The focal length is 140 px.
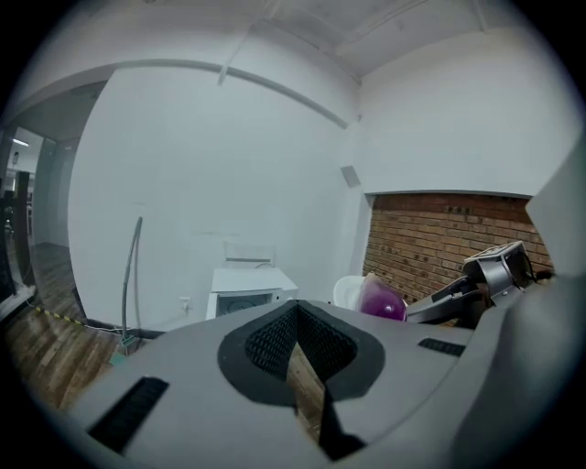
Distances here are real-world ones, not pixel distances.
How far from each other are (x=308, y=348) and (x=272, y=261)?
0.915 m

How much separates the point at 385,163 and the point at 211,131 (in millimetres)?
1344

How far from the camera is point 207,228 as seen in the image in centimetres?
76.7

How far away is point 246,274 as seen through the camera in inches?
30.34

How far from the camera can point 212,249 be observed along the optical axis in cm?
79.8

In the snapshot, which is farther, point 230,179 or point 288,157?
point 288,157

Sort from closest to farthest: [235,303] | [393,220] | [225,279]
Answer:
[225,279]
[235,303]
[393,220]

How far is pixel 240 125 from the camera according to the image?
0.743 meters

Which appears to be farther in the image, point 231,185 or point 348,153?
point 348,153

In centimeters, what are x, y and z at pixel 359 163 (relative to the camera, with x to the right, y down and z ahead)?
(60.2, -64.5, 112.1)

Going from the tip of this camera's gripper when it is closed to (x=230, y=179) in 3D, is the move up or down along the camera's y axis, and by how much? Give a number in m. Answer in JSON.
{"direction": "up", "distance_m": 0.394}

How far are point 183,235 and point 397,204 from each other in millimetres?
1637

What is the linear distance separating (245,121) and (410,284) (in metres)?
1.731

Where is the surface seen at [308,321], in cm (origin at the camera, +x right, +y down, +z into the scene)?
(1.0, 6.3, 9.0)

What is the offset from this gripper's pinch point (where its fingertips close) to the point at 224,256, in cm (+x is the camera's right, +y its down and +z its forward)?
(-45.3, 9.7, 72.2)

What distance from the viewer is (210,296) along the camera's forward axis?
0.501m

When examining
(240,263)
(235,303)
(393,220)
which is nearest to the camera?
(235,303)

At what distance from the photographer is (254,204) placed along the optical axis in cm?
88.2

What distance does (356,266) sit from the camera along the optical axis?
1.292 metres

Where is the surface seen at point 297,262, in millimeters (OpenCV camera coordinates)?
(27, 234, 1102)

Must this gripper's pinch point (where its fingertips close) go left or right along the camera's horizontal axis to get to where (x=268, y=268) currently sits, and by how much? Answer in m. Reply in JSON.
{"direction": "left", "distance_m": 0.179}

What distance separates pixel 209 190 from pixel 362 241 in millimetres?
1337

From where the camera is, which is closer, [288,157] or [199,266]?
[199,266]

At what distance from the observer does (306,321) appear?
0.092 meters

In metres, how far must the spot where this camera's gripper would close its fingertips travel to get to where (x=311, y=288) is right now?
1.217

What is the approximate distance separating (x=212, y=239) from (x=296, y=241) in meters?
0.594

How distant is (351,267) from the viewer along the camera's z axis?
125.3 centimetres
